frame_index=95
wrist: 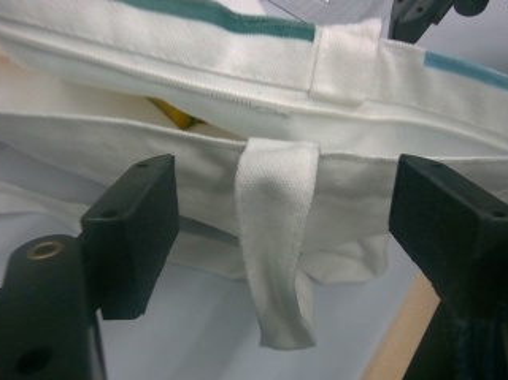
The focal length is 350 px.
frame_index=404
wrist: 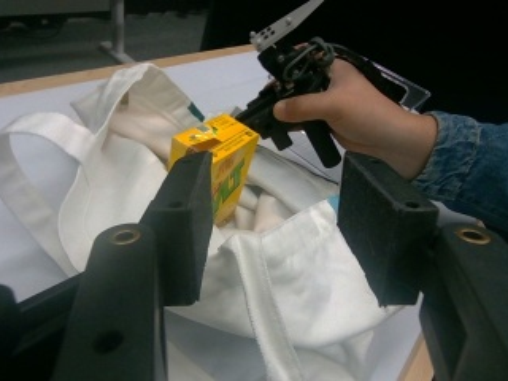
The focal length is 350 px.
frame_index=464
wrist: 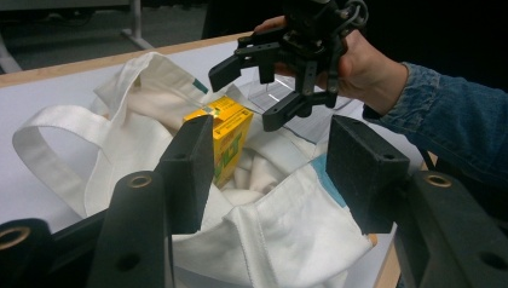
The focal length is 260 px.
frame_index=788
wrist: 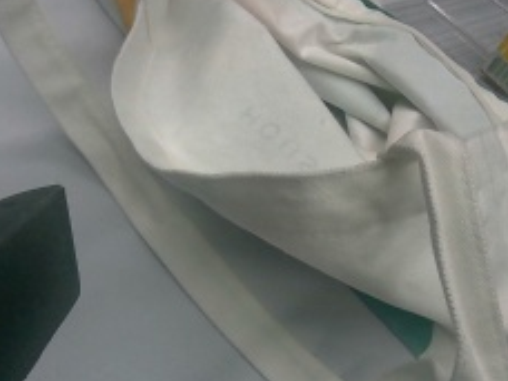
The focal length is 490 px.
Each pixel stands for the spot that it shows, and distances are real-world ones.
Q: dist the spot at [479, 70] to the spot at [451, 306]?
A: 34.7 cm
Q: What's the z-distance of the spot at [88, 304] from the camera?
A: 20.8 cm
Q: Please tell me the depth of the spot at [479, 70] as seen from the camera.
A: 42.3 cm
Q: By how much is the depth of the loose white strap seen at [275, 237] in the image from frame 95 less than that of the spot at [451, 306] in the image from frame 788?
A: 4.2 cm
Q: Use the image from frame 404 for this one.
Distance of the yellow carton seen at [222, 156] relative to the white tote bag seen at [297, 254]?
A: 8.7 cm
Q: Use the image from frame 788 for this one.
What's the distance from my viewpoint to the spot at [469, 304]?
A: 13.9 cm
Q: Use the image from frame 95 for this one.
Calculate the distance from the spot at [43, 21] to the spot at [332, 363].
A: 23.2 cm
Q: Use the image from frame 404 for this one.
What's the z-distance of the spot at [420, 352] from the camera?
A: 30.7 cm
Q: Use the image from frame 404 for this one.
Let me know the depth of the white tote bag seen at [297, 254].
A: 23.8 cm
